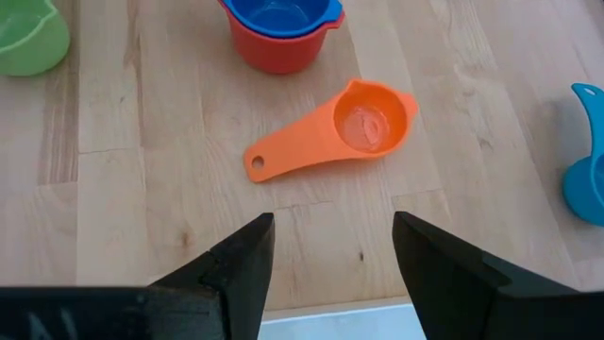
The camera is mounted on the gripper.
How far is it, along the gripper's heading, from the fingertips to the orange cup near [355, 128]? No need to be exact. Around 15 cm.
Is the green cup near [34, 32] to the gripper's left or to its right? Left.
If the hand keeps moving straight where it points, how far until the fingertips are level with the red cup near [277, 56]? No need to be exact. Around 15 cm.
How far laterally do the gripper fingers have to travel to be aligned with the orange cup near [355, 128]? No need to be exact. Right: 3 cm.
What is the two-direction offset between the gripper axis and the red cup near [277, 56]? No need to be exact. Left: 3 cm, then up: 6 cm.
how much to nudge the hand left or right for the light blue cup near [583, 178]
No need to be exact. Right: 21 cm.
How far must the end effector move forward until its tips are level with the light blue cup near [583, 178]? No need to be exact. Around 13 cm.
